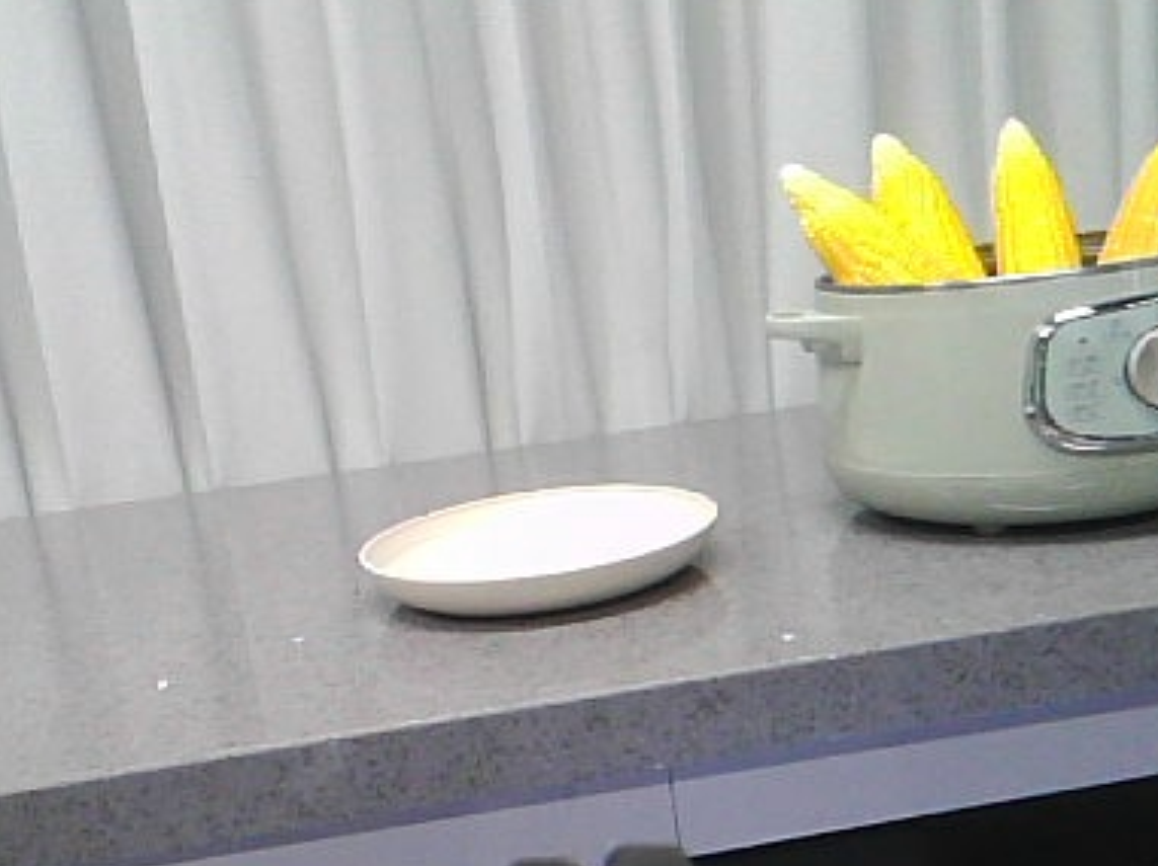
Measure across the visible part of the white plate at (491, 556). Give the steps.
Real size ≈ 18.7 cm
Endpoints: (370, 572), (711, 529)
Size in pixels = √((711 − 370)² + (572 − 529)²) = 344 px
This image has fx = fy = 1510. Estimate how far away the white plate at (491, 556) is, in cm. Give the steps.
Depth = focal length × real size ÷ size in pixels = 1510 × 18.7 ÷ 344 = 82.1 cm
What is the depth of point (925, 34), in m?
1.237
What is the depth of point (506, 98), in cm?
118.6
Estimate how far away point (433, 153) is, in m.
1.207
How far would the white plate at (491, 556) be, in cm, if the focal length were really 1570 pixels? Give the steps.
Depth = focal length × real size ÷ size in pixels = 1570 × 18.7 ÷ 344 = 85.3 cm
